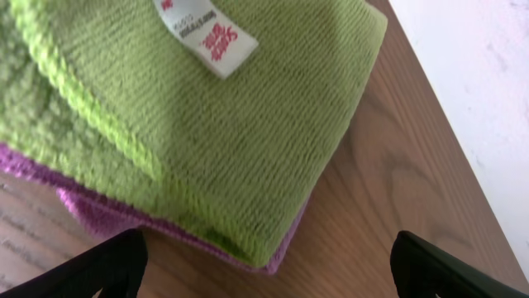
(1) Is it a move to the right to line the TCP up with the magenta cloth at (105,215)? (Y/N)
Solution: N.
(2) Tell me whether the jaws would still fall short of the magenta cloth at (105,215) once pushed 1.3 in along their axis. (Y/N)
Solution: N.
